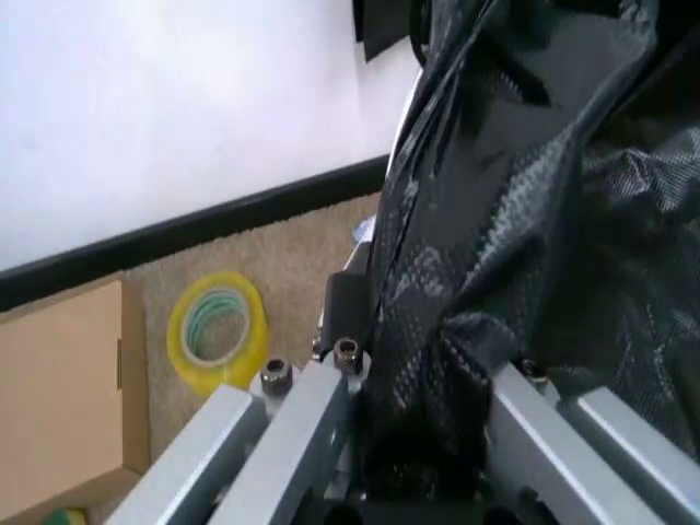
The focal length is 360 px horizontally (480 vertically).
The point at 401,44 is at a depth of 18 in.
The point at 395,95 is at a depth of 20 in.
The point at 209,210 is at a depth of 21 in.
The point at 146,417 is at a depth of 17 in.
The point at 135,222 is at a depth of 20 in.
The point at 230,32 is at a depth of 15 in.
